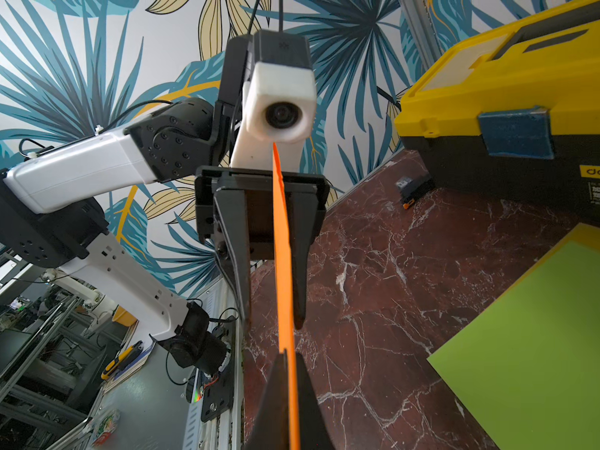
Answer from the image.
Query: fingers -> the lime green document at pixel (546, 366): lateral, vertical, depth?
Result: 9.9 in right; 5.4 in down; 3.9 in forward
